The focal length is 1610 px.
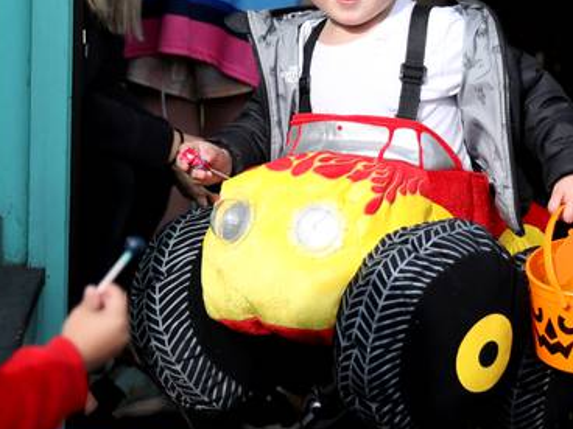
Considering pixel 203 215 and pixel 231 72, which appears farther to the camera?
pixel 231 72

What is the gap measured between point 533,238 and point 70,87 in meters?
0.98

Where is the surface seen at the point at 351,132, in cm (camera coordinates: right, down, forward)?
(12, -15, 298)

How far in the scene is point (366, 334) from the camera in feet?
8.70

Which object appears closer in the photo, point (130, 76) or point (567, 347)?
point (567, 347)

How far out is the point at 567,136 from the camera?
3.04 m

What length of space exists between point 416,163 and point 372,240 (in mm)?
256

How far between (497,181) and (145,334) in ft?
2.37

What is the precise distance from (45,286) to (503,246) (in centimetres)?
95

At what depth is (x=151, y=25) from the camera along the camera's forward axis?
14.3 ft

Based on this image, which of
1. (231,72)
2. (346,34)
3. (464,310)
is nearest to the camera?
(464,310)

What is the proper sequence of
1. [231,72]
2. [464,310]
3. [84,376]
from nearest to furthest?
[84,376], [464,310], [231,72]

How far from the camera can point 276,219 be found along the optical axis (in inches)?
107

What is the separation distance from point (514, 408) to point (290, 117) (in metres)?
0.76

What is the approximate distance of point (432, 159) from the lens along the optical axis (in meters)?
2.95

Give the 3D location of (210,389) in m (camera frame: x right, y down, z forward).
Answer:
(-0.13, 0.31, 2.92)

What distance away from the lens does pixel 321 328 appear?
2.75m

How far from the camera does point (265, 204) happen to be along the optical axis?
9.00ft

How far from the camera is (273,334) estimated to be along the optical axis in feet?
9.69

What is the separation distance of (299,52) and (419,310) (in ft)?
2.55

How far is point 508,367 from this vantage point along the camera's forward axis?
9.03 feet

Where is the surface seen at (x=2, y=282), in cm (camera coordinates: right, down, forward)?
(-55, 13, 318)

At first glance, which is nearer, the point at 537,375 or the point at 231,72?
the point at 537,375
